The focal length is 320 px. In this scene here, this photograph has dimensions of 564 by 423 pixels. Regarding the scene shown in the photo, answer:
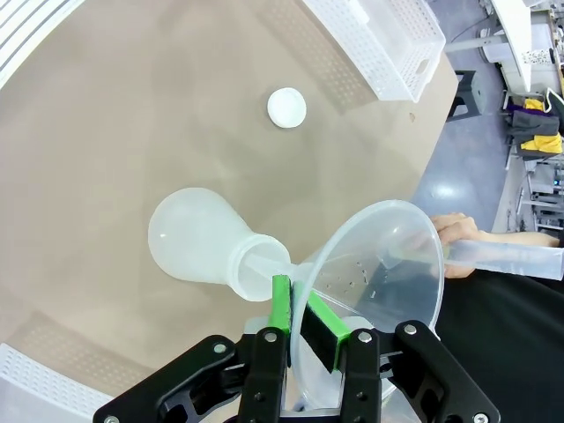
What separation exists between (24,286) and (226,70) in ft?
1.115

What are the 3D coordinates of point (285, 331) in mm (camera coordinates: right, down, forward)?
(1, 41, 110)

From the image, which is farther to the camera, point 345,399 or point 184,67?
point 184,67

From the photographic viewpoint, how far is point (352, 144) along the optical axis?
48.3 centimetres

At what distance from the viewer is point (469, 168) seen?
2.640 m

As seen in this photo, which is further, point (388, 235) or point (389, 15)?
point (389, 15)

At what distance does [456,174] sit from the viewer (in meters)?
2.474

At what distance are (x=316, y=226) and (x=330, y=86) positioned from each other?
209mm

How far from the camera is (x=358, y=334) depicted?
0.343ft

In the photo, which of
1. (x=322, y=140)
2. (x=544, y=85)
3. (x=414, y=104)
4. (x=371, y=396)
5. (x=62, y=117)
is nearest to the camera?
(x=371, y=396)

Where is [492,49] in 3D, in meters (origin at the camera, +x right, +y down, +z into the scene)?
(2.090, -1.666, 2.410)

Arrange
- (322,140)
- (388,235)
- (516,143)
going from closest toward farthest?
(388,235), (322,140), (516,143)

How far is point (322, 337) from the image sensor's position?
11.8cm

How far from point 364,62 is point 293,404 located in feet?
1.825

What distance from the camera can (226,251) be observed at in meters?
0.224

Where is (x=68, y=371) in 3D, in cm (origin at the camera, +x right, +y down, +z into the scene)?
(-24.9, 18.0, 28.0)

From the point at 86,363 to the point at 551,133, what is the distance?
395.4cm

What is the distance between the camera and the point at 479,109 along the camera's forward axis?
175.5 cm

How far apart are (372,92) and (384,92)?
2.3 centimetres

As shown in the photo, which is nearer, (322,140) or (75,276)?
(75,276)

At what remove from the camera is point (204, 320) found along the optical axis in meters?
0.376

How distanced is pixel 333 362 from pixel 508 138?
446.0cm

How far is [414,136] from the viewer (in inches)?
22.70
